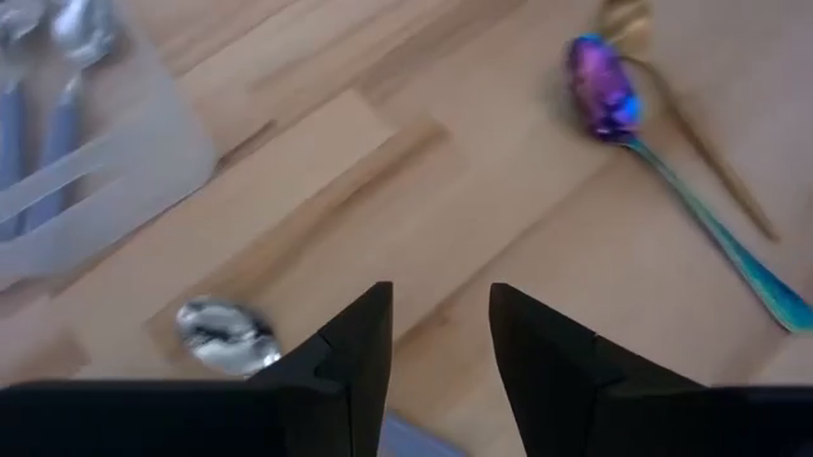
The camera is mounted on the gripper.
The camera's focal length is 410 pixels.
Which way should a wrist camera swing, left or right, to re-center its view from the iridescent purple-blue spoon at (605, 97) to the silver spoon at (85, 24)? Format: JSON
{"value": "left"}
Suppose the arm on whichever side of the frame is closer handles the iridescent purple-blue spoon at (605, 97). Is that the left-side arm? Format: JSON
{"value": "no"}
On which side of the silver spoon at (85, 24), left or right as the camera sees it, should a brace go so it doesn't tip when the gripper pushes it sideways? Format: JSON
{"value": "left"}
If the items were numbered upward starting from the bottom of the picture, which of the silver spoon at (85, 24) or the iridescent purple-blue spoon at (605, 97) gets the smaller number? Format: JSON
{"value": "the iridescent purple-blue spoon"}
